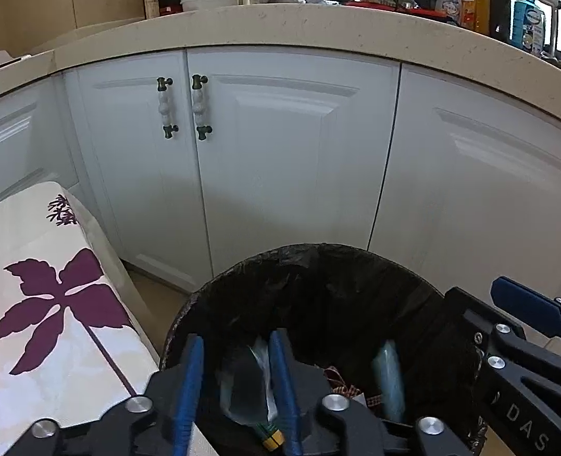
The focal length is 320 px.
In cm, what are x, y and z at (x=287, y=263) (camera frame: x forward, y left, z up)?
(32.5, -0.8, -3.6)

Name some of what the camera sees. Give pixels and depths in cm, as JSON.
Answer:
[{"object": "black liner", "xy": [310, 253], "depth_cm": 33.0}, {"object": "flowered tablecloth", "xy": [49, 383], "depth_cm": 12.2}]

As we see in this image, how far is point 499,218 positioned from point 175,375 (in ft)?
1.571

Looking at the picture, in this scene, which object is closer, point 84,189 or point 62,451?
point 62,451

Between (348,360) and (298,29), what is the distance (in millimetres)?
414

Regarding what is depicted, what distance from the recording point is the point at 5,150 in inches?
20.03

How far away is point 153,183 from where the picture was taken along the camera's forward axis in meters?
0.670

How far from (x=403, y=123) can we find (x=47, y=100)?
2.480 ft

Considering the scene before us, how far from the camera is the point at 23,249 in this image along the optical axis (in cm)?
21.0

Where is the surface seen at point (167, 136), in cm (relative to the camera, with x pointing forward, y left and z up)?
(54.6, 20.1, 17.2)

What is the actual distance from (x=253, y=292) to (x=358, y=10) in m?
0.354

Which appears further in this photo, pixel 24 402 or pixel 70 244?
pixel 70 244

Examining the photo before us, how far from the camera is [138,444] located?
0.058m

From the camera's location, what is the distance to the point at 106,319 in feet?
0.531

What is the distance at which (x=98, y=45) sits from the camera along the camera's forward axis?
1.600 feet

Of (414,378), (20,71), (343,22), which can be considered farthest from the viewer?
(20,71)

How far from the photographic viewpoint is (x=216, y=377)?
11.48 inches

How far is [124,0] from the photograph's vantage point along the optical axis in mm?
711
